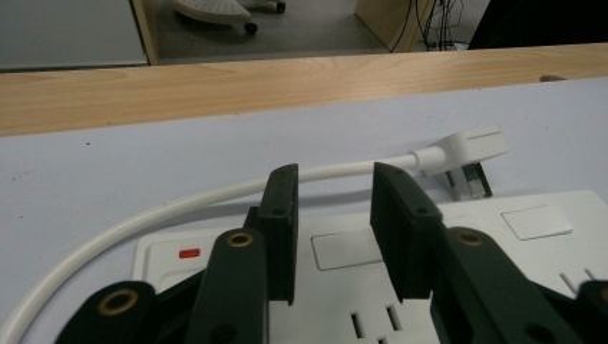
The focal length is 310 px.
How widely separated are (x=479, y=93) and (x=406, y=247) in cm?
23.1

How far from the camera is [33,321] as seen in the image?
11.1 cm

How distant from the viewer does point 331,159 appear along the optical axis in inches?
7.24

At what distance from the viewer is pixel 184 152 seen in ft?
0.567

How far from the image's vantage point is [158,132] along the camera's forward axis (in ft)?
0.589

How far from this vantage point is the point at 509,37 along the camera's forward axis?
1.194 m

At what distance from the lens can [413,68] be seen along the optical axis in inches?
12.37

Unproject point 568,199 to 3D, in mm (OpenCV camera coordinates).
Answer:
(129, 14, 151)

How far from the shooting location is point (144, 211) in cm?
13.5

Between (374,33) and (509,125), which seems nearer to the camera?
(509,125)

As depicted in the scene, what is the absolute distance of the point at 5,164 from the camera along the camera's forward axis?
15.2 cm

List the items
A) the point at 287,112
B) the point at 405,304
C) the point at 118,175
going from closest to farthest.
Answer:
1. the point at 405,304
2. the point at 118,175
3. the point at 287,112

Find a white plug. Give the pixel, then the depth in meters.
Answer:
[465,151], 0.154 meters

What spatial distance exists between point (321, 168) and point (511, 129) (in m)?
0.168

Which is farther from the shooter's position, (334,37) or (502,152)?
(334,37)

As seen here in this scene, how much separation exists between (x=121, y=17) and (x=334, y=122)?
1211 mm

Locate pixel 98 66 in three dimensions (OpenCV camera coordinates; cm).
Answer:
(-78.8, -40.4, 118.1)

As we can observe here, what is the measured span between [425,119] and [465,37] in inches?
71.20
